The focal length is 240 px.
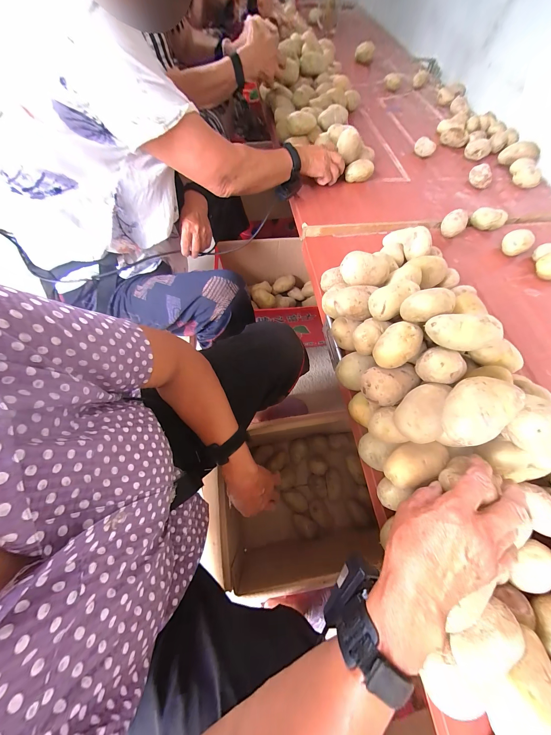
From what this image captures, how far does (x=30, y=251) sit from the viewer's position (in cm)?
45.8

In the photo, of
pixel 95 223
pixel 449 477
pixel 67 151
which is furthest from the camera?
pixel 95 223

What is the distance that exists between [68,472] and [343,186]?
31.80 inches

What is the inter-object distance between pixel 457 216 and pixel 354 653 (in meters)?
0.769

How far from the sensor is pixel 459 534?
0.684 ft

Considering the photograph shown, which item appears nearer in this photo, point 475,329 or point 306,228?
point 475,329

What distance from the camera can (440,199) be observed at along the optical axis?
26.29 inches

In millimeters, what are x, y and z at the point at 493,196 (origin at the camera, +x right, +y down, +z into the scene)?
(610, -477, 666)

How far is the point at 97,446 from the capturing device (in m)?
0.211

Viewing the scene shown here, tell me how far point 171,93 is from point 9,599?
1.900 ft

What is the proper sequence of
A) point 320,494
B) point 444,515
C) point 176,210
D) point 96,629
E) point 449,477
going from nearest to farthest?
point 96,629 → point 444,515 → point 449,477 → point 176,210 → point 320,494

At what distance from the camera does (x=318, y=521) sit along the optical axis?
0.641 metres

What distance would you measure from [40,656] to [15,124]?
0.599 meters

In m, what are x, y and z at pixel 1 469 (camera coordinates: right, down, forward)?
(-0.147, 0.055, 0.128)

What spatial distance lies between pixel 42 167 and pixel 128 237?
14.6 cm

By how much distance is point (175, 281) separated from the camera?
0.468 m

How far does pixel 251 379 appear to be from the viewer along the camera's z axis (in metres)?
0.412

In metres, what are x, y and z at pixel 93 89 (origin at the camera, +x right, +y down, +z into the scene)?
(-0.252, -0.384, 0.330)

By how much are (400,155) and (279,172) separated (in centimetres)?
48.1

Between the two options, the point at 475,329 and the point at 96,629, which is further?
the point at 475,329

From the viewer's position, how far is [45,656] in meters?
0.140

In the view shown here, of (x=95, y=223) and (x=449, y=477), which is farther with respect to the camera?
(x=95, y=223)

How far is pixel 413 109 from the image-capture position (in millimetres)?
885
